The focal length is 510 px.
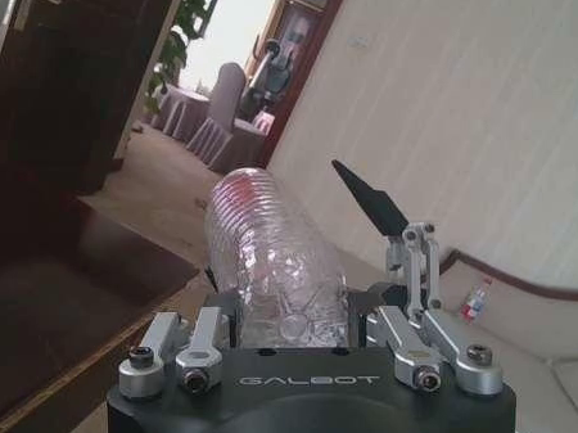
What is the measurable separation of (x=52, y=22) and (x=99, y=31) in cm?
24.8

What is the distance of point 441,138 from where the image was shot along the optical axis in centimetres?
210.7

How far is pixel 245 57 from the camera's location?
483.2 cm

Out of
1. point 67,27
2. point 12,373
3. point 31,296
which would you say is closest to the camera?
point 12,373

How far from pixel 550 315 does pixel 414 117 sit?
3.138 feet

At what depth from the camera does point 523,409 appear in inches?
62.79

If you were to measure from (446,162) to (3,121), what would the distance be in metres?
1.815

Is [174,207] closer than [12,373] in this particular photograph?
No

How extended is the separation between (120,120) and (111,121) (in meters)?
0.062

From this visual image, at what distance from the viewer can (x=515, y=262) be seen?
208.7cm

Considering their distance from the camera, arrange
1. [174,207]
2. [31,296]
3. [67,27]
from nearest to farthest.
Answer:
[31,296], [67,27], [174,207]

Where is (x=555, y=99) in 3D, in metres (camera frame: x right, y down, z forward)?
(1.029, -0.454, 1.964)

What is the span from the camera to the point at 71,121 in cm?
225.1

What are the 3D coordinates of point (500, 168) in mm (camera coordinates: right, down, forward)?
(848, -194, 2058)

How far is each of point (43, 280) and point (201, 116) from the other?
13.055 feet

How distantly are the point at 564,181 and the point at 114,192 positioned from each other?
220.6cm

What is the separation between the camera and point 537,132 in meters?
1.999

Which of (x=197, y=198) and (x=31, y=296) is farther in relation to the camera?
(x=197, y=198)

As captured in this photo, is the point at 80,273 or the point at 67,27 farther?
the point at 67,27

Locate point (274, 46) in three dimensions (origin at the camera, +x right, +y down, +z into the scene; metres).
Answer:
(-0.148, -1.649, 4.804)

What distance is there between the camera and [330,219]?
2.292 m

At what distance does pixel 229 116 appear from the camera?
150.95 inches

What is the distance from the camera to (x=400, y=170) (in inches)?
85.59
